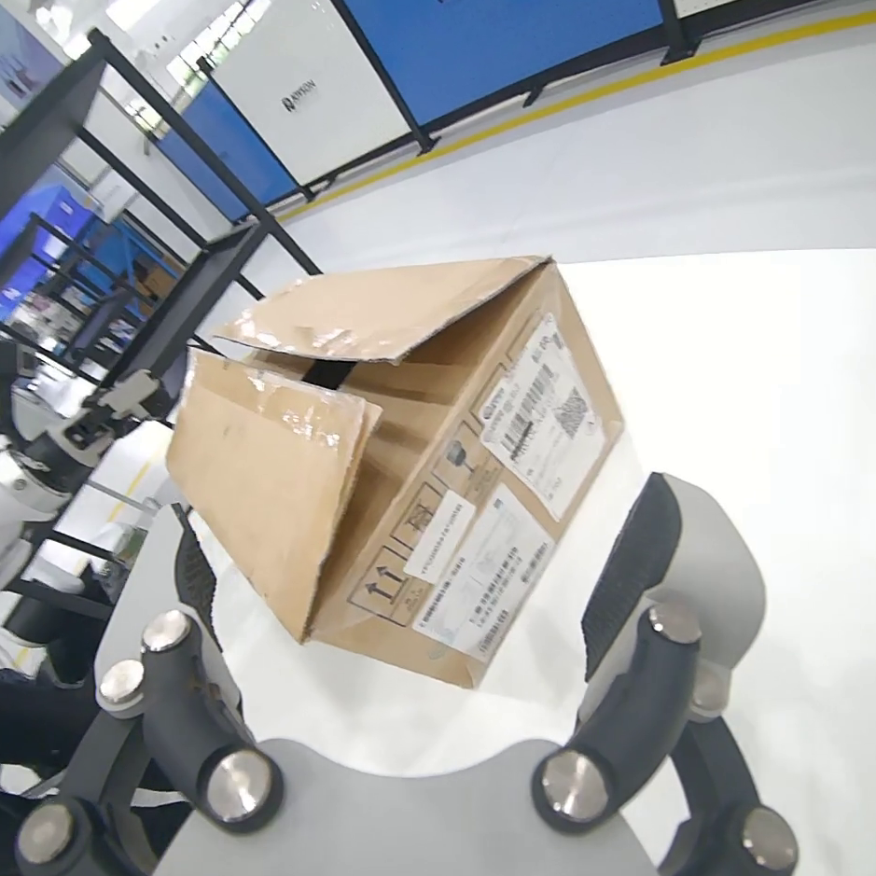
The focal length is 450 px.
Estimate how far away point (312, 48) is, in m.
2.378
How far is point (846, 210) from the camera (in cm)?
95.3
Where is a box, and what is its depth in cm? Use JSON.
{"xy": [394, 511], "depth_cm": 22.4}
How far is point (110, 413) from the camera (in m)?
0.423
